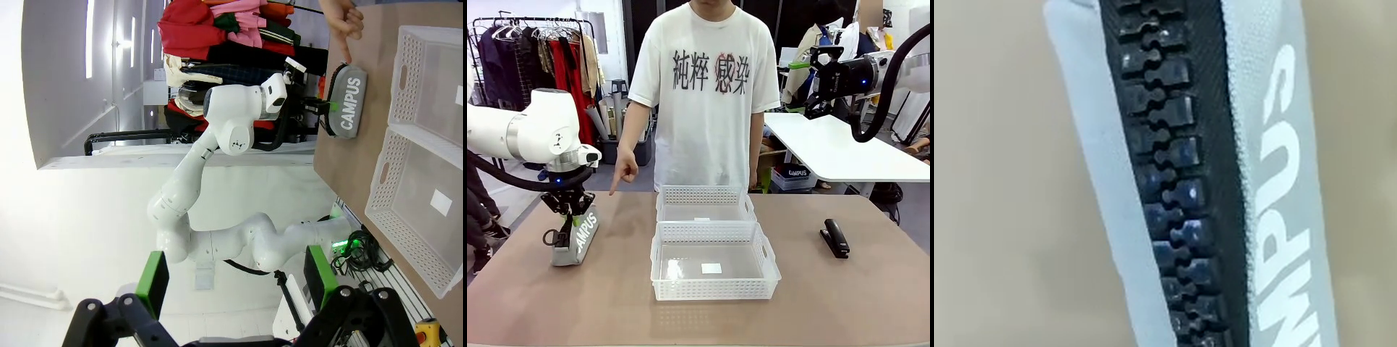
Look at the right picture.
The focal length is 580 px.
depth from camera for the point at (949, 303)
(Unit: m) Around 0.233m.
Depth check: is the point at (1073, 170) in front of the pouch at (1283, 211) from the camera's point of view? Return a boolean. False
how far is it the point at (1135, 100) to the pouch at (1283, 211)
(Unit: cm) Around 7.5cm.
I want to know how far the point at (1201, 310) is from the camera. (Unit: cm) Around 11.3cm.
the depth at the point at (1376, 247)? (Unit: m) Around 0.210m.
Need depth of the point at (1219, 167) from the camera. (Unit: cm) Around 11.0cm.
